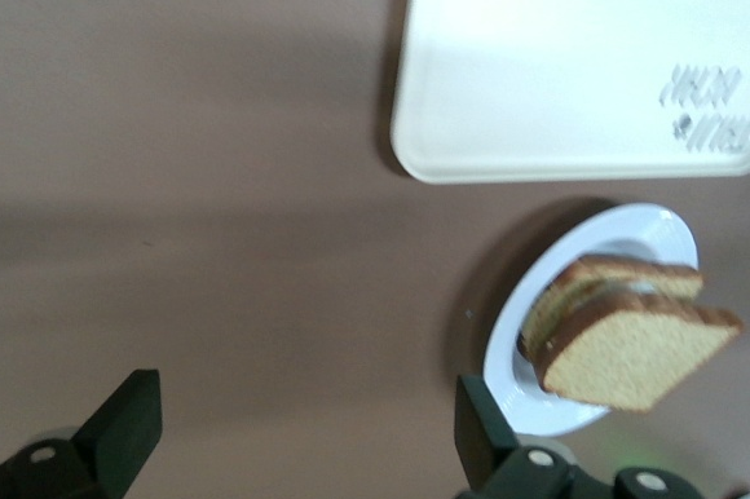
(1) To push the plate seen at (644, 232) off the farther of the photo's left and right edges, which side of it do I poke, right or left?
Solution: right
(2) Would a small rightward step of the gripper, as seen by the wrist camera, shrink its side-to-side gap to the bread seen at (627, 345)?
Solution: yes
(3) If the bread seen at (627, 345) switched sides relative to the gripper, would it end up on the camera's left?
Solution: yes
